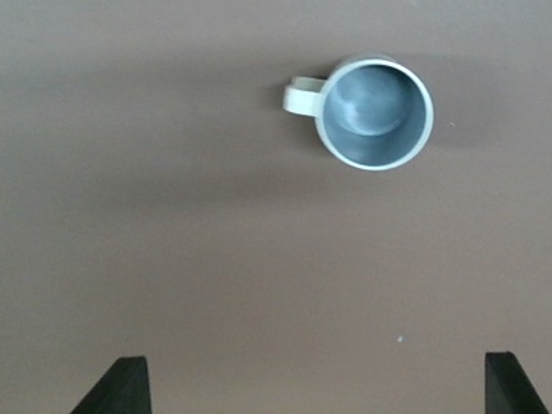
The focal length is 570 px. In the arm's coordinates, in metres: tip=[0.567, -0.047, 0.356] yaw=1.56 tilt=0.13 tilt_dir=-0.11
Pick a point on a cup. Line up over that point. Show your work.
Cup: pixel (371, 109)
Spot straight below the gripper: (345, 126)
Error right in the image ≈ 0.023 m
Error up in the image ≈ 0.014 m
Image right, in the arm's axes = (cos(yaw), sin(yaw)) = (cos(1.56), sin(1.56)) = (0.011, 1.000)
Image up, in the arm's axes = (-sin(yaw), cos(yaw)) = (-1.000, 0.011)
Move = error right × image right + error up × image up = 0.023 × (0.011, 1.000) + 0.014 × (-1.000, 0.011) = (-0.014, 0.023) m
New position = tip + move = (0.567, -0.047) + (-0.014, 0.023) = (0.553, -0.024) m
Distance to move = √((-0.014)² + 0.023²) = 0.027 m
Lined up to begin with (within 0.02 m)? 0.027 ≥ 0.02, so no
